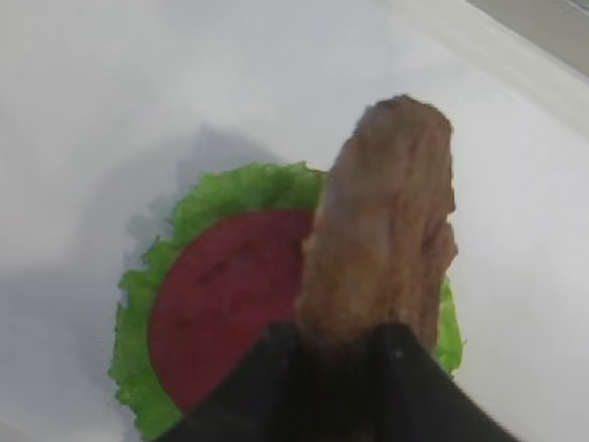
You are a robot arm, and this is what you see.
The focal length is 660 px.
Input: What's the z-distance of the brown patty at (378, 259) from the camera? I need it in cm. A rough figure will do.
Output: 11
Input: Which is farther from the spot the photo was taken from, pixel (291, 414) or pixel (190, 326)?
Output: pixel (190, 326)
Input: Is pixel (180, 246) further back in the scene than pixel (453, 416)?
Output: Yes
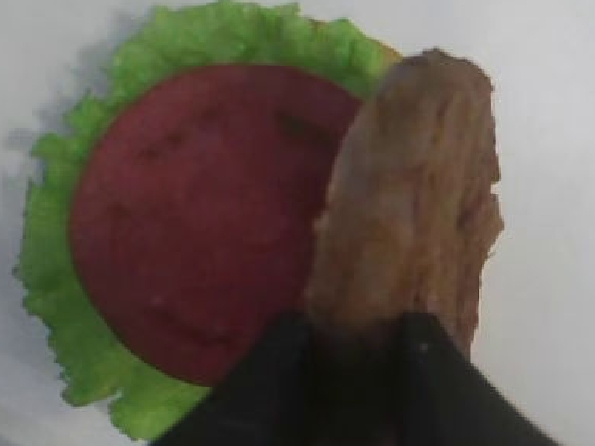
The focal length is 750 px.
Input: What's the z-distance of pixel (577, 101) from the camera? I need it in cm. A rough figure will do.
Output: 22
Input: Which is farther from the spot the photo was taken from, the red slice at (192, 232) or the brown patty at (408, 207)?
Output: red slice
